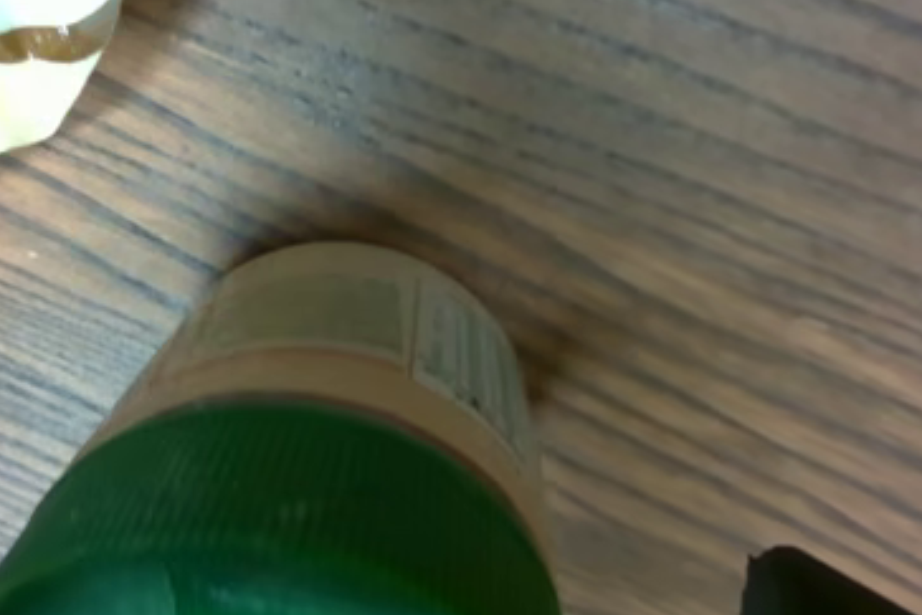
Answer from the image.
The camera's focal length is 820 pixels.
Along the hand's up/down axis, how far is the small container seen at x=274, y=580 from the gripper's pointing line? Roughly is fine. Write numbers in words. up by two centimetres
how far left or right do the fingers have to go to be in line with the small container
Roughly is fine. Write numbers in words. left by one centimetre
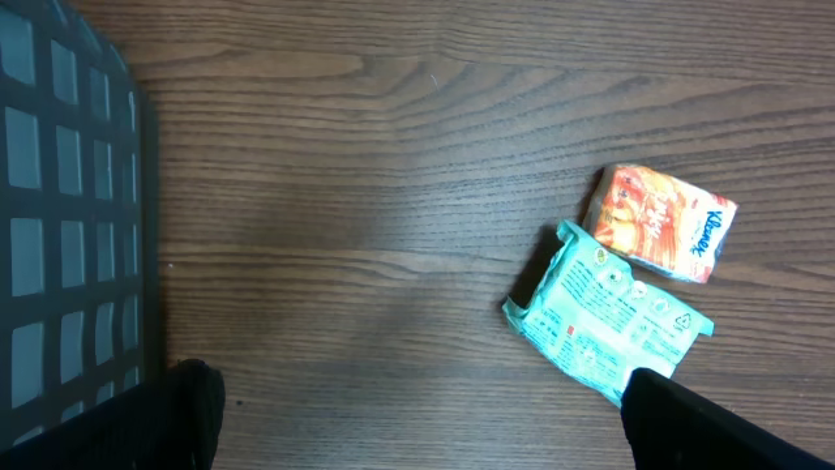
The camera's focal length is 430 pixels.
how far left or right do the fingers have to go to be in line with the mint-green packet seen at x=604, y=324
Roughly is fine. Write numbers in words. right by eleven centimetres
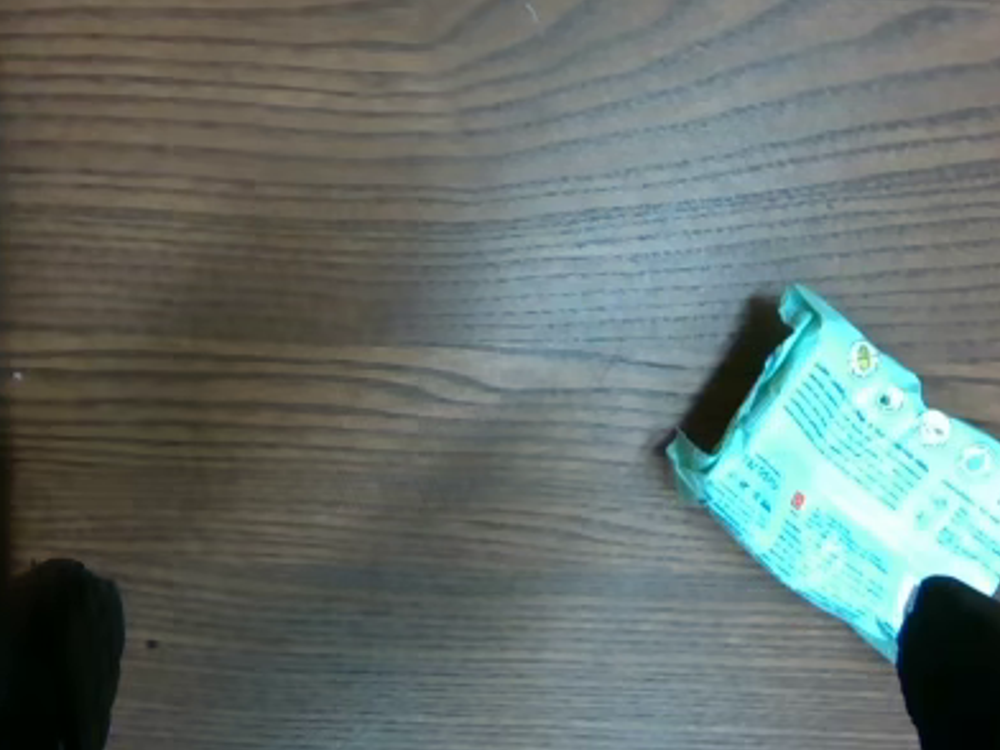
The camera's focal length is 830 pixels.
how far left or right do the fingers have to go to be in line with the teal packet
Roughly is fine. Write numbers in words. right by eleven centimetres
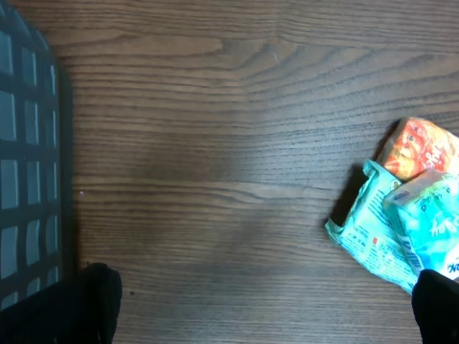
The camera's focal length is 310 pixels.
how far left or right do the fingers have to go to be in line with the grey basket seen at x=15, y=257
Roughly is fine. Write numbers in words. left by fourteen centimetres
